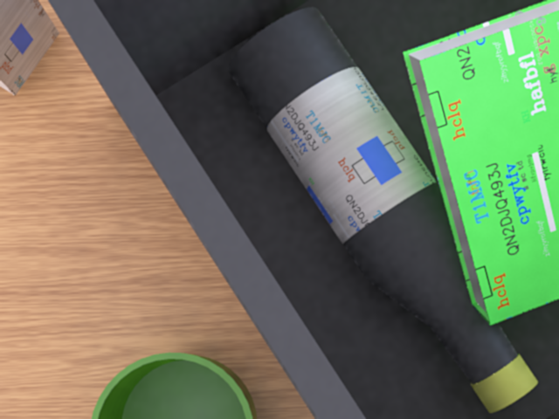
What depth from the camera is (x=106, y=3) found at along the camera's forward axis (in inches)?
17.20

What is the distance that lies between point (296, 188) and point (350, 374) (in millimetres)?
108

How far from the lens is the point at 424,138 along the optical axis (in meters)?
0.588

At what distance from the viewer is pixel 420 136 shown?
589 mm

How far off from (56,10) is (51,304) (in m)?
0.245

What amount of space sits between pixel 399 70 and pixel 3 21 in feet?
0.733

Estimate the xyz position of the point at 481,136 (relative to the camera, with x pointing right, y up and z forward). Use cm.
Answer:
(9.4, 3.4, 47.5)

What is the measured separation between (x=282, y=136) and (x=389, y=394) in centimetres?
15.5

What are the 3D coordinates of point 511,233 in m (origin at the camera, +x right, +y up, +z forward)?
(0.112, -0.012, 0.493)

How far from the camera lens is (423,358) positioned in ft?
1.868

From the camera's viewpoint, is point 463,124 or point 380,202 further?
point 380,202

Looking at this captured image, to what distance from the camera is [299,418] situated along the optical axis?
0.568m

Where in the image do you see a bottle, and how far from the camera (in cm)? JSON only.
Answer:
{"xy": [372, 190], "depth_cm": 52.3}

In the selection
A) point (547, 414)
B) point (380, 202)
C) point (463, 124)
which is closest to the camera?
point (463, 124)

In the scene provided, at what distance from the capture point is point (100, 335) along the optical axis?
0.575 meters

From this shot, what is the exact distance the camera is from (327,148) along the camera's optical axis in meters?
0.529

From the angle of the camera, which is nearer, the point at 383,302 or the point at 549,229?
the point at 549,229

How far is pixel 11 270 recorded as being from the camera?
22.85 inches
